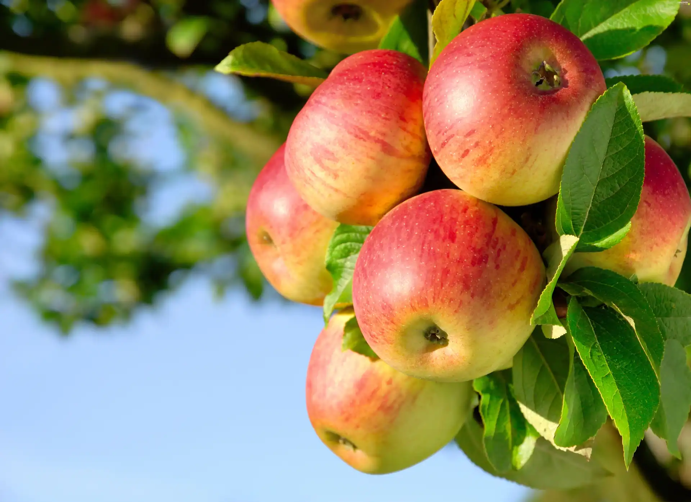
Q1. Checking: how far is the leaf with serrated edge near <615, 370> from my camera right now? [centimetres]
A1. 41.7 centimetres or so.

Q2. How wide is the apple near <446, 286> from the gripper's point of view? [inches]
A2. Just about 2.9 inches.

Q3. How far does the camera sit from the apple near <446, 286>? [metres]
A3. It's roughly 0.425 metres from the lens.

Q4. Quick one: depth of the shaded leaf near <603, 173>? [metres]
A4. Around 0.426 metres.

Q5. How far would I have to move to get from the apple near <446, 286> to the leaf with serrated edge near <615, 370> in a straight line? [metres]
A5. ~0.070 metres

